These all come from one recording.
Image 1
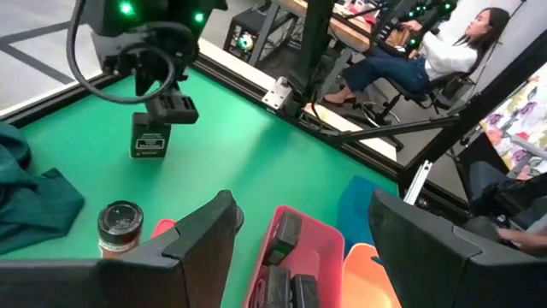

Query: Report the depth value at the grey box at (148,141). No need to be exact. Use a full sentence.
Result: From the lens, the grey box at (148,141) is about 47 centimeters away.
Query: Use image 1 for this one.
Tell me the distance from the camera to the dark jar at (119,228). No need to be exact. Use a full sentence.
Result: The camera sees the dark jar at (119,228) at a depth of 29 centimeters.
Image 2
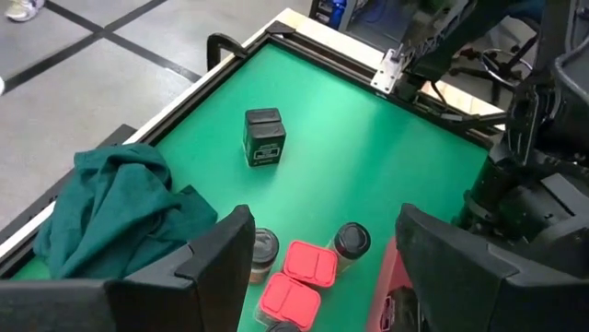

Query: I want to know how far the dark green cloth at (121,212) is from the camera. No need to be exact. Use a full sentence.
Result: From the viewpoint of this photo, the dark green cloth at (121,212) is 37 centimeters away.
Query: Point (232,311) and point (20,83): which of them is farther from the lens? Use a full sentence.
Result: Of the two, point (232,311) and point (20,83), the farther is point (20,83).
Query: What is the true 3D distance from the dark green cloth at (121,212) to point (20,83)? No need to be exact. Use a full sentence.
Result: A straight line from the dark green cloth at (121,212) to point (20,83) would be 180 centimeters long.
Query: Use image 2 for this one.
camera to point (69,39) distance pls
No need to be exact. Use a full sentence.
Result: The distance from the camera to point (69,39) is 181 centimeters.
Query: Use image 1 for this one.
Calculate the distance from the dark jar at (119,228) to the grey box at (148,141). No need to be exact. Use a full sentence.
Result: The distance from the dark jar at (119,228) to the grey box at (148,141) is 21 centimeters.
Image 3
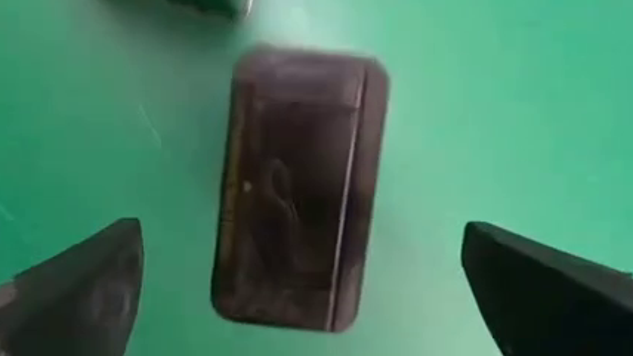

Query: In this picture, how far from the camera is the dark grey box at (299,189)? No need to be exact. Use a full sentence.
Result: In camera coordinates, the dark grey box at (299,189) has a depth of 10 centimeters.
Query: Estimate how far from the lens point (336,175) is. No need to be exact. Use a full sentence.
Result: From where the picture was taken, point (336,175) is about 10 centimeters away.
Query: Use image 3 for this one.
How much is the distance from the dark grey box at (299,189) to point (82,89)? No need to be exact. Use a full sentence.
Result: The distance from the dark grey box at (299,189) to point (82,89) is 11 centimeters.
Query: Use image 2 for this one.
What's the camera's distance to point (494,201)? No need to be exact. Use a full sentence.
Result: The distance between the lens and point (494,201) is 30 centimeters.
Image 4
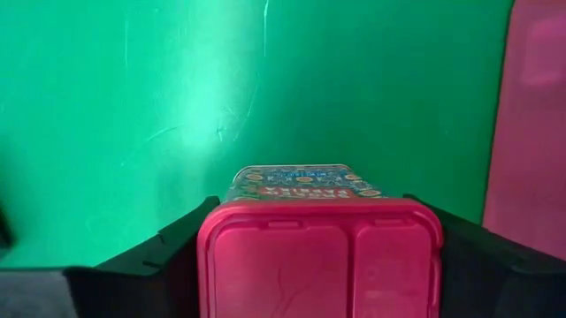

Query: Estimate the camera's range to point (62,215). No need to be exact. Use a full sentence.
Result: From where the picture was taken, point (62,215) is about 15 centimeters away.
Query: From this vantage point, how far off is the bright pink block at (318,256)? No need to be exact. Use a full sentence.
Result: From the viewpoint of this photo, the bright pink block at (318,256) is 7 centimeters away.
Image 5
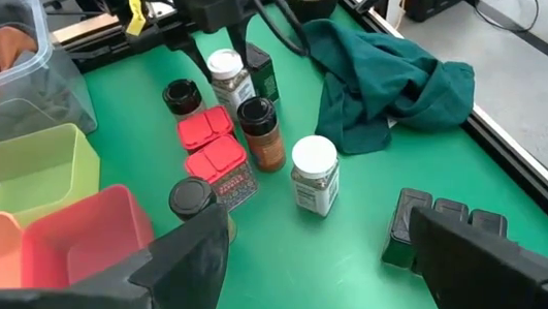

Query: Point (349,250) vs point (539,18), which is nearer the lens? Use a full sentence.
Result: In the depth comparison of point (349,250) and point (539,18), the closer one is point (349,250).
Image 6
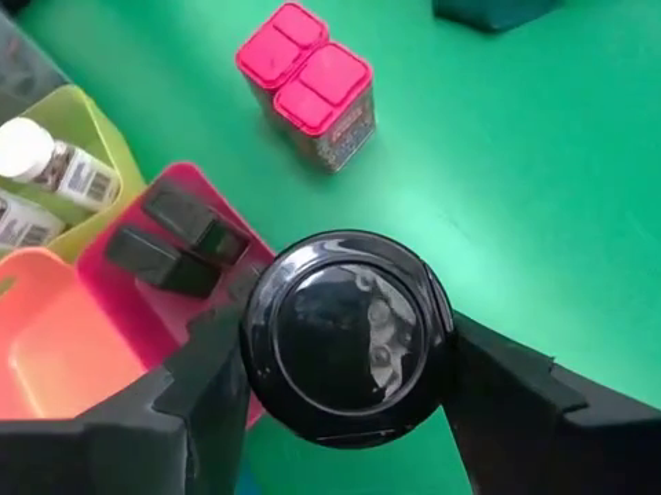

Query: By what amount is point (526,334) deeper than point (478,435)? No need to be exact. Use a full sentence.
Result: The depth gap between point (478,435) and the farther point (526,334) is 26 centimeters.
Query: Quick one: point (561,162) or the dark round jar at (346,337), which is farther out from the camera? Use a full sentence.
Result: From the camera's viewpoint, the farther of the dark round jar at (346,337) and point (561,162) is point (561,162).
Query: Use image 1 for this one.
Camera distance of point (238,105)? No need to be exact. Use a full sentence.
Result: Point (238,105) lies at roughly 72 centimeters from the camera.
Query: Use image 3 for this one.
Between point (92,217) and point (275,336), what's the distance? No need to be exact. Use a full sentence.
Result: As the crow flies, point (92,217) to point (275,336) is 8 centimeters.
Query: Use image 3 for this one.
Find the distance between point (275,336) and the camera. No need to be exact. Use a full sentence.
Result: The distance between the lens and point (275,336) is 19 centimeters.
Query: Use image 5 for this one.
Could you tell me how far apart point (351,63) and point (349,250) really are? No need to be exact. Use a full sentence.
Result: The 3D distance between point (351,63) and point (349,250) comes to 25 centimeters.
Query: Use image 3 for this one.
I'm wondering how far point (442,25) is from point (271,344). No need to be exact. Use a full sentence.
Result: Between point (271,344) and point (442,25), the distance is 14 centimeters.
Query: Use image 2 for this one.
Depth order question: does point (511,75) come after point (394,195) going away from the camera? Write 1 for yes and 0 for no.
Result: 1
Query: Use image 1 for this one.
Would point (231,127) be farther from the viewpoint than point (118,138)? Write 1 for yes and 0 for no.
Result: 1
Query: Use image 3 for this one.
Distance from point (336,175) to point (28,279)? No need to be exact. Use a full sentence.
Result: In the real scene, point (28,279) and point (336,175) are separated by 6 centimeters, point to point.
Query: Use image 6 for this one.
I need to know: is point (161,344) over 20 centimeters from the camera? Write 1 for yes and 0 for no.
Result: 1
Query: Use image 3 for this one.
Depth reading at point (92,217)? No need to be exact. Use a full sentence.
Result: In camera coordinates, point (92,217) has a depth of 17 centimeters.
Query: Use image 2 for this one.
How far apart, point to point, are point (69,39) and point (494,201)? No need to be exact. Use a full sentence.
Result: The actual distance between point (69,39) and point (494,201) is close to 235 centimeters.
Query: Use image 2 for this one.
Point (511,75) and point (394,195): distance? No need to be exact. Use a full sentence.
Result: The direct distance between point (511,75) and point (394,195) works out to 264 centimeters.
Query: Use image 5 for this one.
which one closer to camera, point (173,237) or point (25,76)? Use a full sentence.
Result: Between point (173,237) and point (25,76), the one that comes first in depth is point (173,237).
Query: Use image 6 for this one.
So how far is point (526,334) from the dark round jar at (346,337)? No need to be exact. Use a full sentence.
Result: The distance separating point (526,334) and the dark round jar at (346,337) is roughly 29 centimeters.
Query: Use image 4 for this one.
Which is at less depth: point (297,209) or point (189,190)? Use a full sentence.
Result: Between point (297,209) and point (189,190), the lens is nearest to point (297,209).
